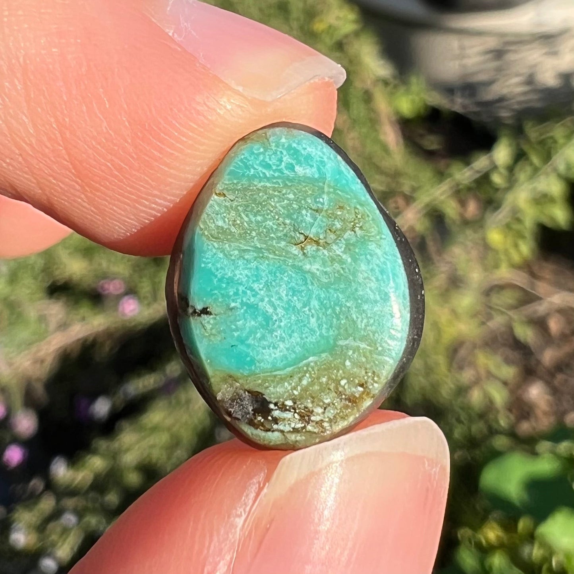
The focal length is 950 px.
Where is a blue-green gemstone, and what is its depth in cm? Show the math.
Location: (292, 291)
Endpoints: (279, 126), (304, 445)
Size in pixels = √((304 - 279)² + (445 - 126)²) = 320 px
Physical size ≈ 1.9 cm
Depth = focal length · physical size / size in pixels = 950 · 1.9 / 320 = 5.6 cm
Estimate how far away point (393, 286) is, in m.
0.06
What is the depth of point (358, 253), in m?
0.06
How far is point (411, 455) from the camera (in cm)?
6.0
